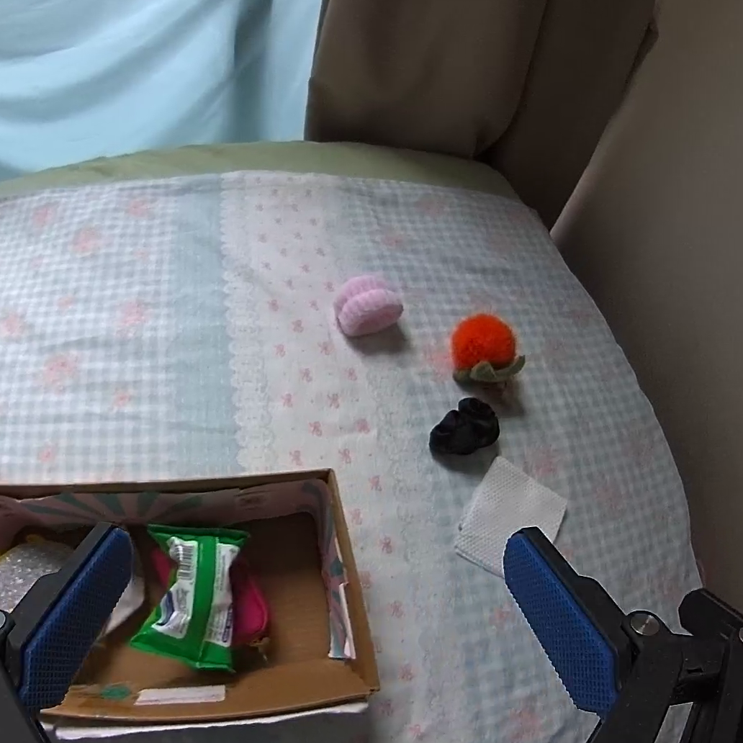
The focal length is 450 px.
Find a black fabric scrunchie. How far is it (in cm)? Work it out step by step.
Pixel: (469, 428)
Opposite edges: (444, 454), (490, 407)
Apparent size = sqrt((490 - 444)**2 + (454 - 407)**2) = 66 px
Real size ~ 6.6 cm
Depth = focal length * real size / apparent size = 450 * 6.6 / 66 = 45.0 cm
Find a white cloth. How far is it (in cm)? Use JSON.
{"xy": [509, 500], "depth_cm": 41.7}
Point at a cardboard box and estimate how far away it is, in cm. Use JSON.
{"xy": [317, 662], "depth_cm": 31.8}
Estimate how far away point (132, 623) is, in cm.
32.7
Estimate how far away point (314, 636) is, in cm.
34.3
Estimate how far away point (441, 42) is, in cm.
52.5
